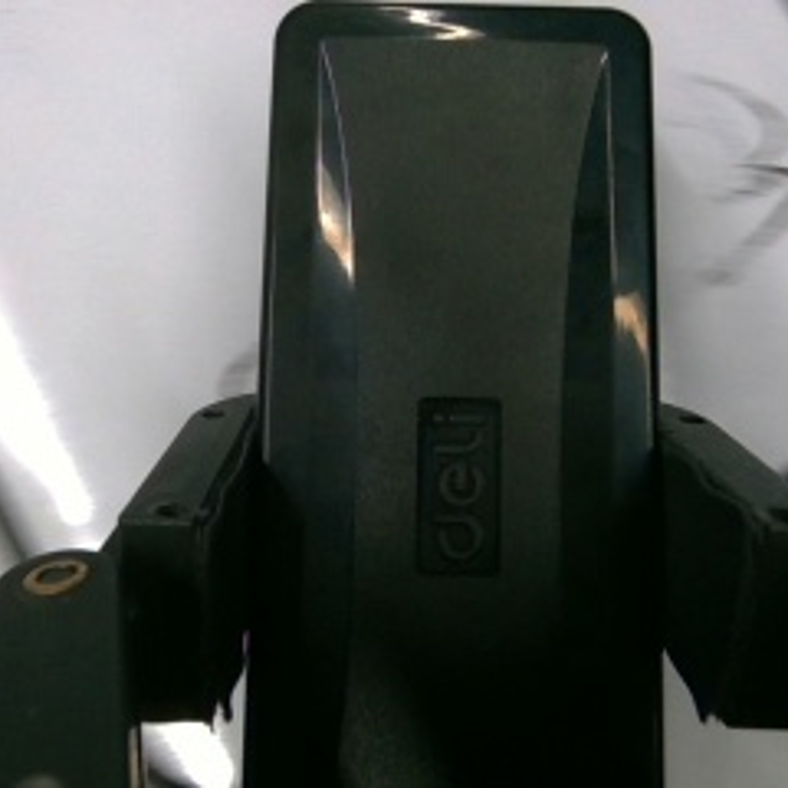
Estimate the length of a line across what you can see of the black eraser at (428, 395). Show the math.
Physical size ≈ 4.2 cm
Edge pixels: (264, 395), (651, 395)
Size in pixels = 651 - 264 = 387 px
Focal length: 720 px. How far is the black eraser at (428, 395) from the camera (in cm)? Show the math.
Distance from the camera = focal length × physical size / size in pixels = 720 × 4.2 / 387 = 7.8 cm
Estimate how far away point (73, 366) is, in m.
0.12
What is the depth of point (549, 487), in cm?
7.5
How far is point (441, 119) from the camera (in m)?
0.08
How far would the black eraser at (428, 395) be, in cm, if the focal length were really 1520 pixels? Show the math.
Distance from the camera = focal length × physical size / size in pixels = 1520 × 4.2 / 387 = 16.5 cm
